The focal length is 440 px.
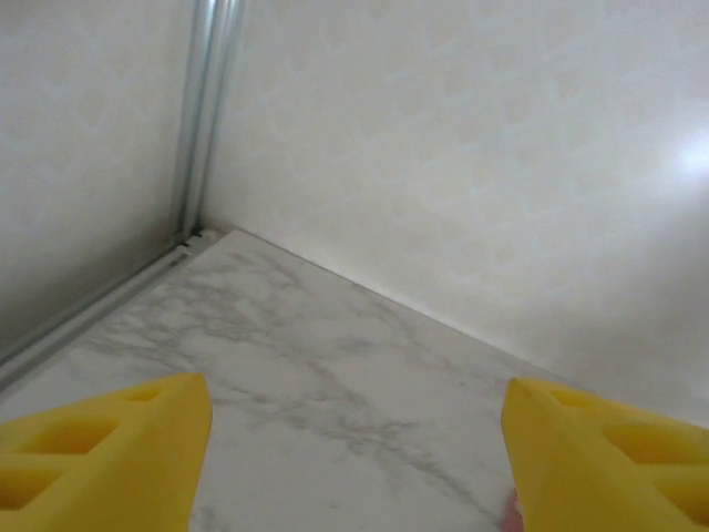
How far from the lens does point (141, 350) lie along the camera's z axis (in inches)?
14.57

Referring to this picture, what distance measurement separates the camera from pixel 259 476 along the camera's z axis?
0.32 meters

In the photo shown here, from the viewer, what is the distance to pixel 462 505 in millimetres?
350

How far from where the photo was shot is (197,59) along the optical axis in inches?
17.38

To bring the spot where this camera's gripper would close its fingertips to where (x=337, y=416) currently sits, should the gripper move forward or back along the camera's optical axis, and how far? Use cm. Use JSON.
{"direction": "forward", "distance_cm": 28.7}

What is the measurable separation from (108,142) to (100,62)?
0.236 ft

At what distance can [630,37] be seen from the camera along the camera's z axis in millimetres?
358

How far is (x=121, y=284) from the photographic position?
439 mm

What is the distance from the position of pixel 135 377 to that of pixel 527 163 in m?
0.41

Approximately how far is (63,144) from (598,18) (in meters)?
0.45

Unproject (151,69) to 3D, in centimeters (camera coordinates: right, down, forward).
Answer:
(-18.2, -17.6, 38.8)

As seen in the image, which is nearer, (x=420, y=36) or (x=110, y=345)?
(x=110, y=345)

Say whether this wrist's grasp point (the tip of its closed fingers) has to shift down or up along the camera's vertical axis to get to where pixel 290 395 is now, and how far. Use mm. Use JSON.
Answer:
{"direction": "down", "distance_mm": 86}

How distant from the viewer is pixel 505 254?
0.48m

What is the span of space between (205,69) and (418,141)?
0.24 metres

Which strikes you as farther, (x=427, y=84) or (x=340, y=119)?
(x=340, y=119)

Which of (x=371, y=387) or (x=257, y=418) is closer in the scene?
(x=257, y=418)

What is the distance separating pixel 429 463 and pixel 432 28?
1.285 ft

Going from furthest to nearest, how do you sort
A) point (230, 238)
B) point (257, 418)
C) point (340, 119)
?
point (230, 238)
point (340, 119)
point (257, 418)

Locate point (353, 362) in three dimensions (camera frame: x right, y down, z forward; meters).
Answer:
(0.001, 0.101, 0.442)

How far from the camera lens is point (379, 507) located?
1.071 ft

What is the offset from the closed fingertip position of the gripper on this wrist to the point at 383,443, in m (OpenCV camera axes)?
(0.026, 0.126, 0.279)

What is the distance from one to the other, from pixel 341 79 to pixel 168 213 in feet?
0.87

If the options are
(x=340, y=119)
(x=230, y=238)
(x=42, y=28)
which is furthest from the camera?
(x=230, y=238)

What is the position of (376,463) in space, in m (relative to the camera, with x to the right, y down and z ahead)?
(0.019, 0.164, 0.356)

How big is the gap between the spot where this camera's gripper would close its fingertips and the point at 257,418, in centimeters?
28.7

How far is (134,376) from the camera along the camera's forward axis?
348 mm
